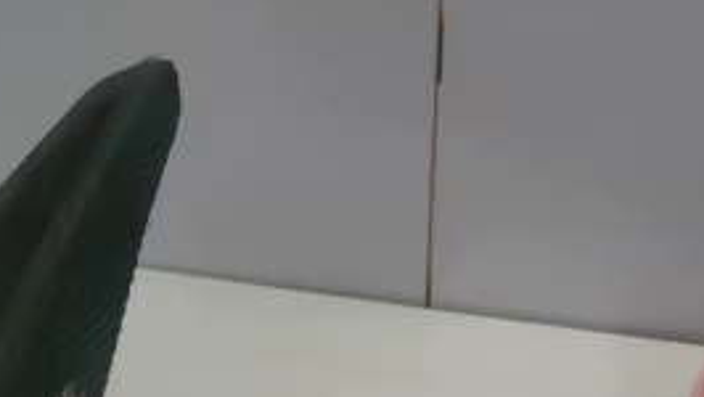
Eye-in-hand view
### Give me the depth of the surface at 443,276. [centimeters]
55.7 centimeters.

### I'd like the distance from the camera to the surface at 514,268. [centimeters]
54.0 centimeters.

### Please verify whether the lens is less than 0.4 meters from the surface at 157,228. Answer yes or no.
No.

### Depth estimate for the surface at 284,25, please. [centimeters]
47.9 centimeters.

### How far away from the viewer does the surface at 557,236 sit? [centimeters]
51.9 centimeters.

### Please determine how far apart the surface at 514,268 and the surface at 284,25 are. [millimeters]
208 millimeters.

